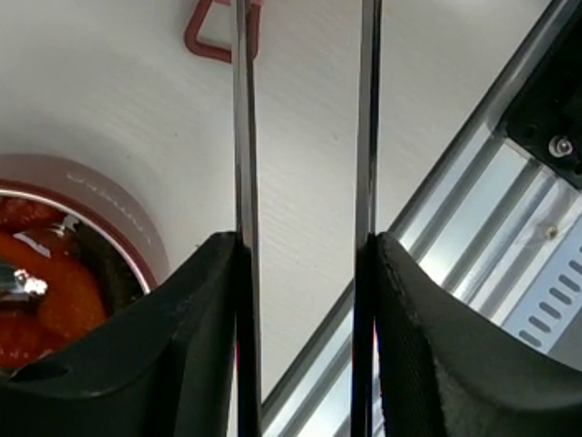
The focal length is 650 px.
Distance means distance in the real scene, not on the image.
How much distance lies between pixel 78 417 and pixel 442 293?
2.92 inches

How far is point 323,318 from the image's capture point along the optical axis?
39.0cm

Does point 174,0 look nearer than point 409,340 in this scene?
No

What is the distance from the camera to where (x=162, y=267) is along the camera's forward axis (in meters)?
0.338

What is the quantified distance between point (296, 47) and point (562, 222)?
197 millimetres

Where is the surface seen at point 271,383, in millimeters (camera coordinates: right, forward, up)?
(-11, 396, -98)

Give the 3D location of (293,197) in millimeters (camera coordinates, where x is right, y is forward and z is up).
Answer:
(1, 368, 12)

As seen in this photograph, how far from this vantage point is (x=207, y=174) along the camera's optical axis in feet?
1.174

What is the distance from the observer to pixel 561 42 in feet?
1.176

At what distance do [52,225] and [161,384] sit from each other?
28.9 centimetres

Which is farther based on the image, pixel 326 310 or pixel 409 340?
pixel 326 310

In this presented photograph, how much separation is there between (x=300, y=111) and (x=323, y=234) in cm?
7.2

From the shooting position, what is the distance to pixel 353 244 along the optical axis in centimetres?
38.0

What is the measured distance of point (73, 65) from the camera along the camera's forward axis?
332mm

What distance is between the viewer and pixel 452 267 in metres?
0.394

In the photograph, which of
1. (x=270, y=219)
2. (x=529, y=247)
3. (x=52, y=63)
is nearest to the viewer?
(x=52, y=63)

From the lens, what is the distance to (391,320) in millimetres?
95

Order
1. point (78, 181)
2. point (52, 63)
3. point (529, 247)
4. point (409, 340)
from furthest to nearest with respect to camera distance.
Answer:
1. point (529, 247)
2. point (52, 63)
3. point (78, 181)
4. point (409, 340)

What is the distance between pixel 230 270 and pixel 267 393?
11.45 inches

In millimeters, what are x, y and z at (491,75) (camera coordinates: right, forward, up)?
(117, 368, 83)

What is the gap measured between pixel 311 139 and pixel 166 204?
0.088 meters

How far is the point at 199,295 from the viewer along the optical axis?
4.13 inches
